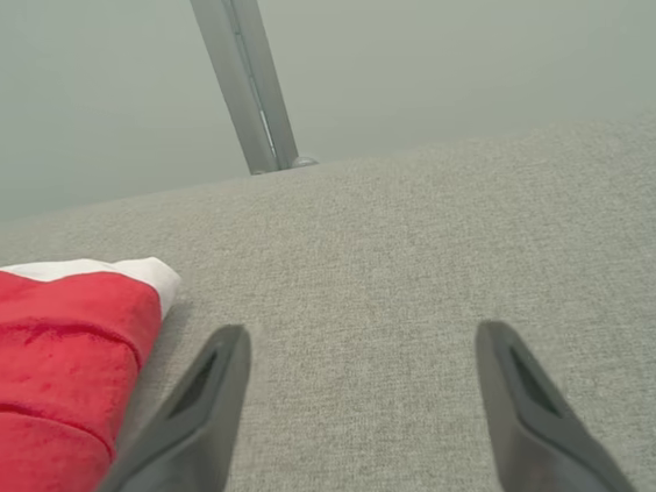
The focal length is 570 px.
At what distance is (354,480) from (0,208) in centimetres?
82.8

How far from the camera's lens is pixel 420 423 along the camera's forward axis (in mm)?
204

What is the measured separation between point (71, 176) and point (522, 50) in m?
0.61

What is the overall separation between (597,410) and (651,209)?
5.46 inches

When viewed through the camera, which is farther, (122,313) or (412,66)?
(412,66)

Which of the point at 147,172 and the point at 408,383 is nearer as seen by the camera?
the point at 408,383

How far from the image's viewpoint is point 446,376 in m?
0.22

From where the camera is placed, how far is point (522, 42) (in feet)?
2.28

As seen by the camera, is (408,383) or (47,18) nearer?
(408,383)

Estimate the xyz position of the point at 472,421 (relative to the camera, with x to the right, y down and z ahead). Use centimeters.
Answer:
(5.2, 6.3, 20.1)

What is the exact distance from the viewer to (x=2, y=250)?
42.5cm

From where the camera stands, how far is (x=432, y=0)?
681 millimetres

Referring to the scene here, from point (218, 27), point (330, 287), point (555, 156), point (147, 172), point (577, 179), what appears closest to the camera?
point (330, 287)

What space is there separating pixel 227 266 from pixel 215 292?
2.4cm

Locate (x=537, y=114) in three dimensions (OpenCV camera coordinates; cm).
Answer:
(26.6, -16.5, 73.8)

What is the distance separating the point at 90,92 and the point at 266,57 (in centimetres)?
23.2

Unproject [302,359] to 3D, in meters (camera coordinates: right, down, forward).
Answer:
(-0.011, 0.049, 0.244)

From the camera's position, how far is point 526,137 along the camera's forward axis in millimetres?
410

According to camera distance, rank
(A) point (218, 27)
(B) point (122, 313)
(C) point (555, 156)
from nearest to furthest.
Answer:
(B) point (122, 313) → (C) point (555, 156) → (A) point (218, 27)

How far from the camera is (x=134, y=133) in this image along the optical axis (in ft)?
2.55

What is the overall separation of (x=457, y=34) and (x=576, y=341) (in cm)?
55.8

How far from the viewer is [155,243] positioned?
1.223 ft

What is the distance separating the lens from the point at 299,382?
0.766ft
